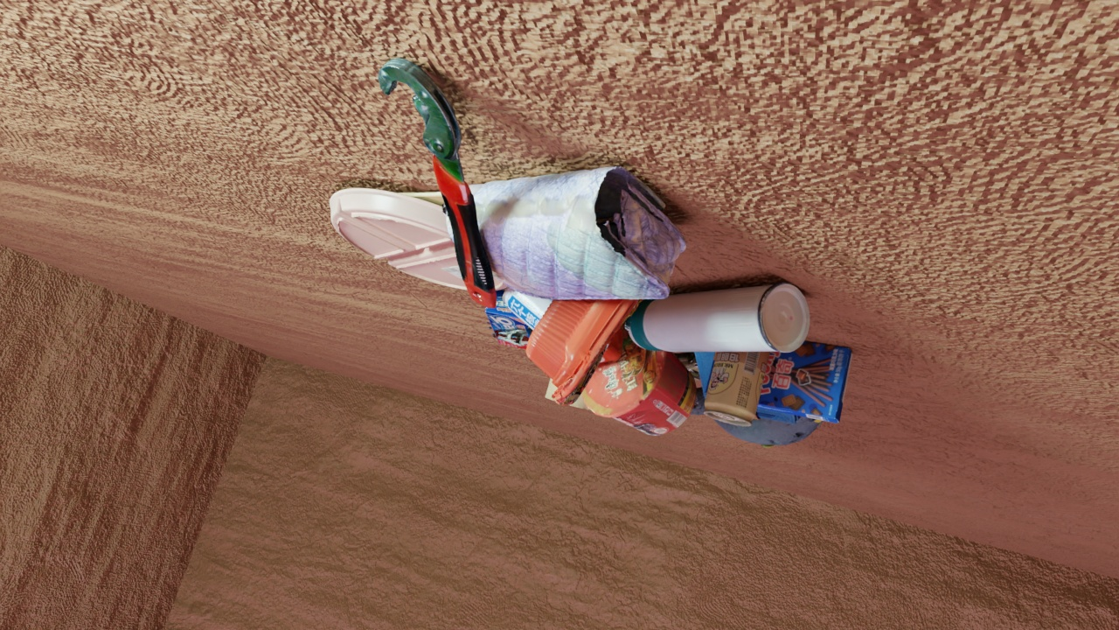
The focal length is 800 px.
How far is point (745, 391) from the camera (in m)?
1.013
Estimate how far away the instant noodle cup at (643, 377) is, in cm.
109.7
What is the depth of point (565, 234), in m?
0.664
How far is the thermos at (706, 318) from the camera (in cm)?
85.4
